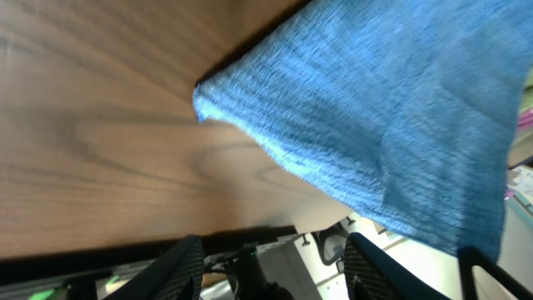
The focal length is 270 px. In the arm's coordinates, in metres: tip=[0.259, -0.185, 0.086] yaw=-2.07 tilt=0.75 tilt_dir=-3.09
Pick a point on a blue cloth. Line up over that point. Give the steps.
Blue cloth: at (372, 94)
Spot straight below the gripper: (182, 62)
Error right in the picture ≈ 0.115 m
Error up in the picture ≈ -0.050 m
Picture right, in the arm's axes = (cos(yaw), sin(yaw)) = (cos(-2.07), sin(-2.07)) = (-0.479, -0.878)
Picture up, in the arm's axes = (-sin(yaw), cos(yaw)) = (0.878, -0.479)
Move = error right * picture right + error up * picture up = 0.115 * (-0.479, -0.878) + (-0.050) * (0.878, -0.479) = (-0.099, -0.077) m
Goal = tip + move = (0.259, -0.185) + (-0.099, -0.077) = (0.160, -0.262) m
Distance to move = sqrt((-0.099)^2 + (-0.077)^2) = 0.125 m
Lined up already (within 0.02 m)? 0.125 >= 0.02, so no
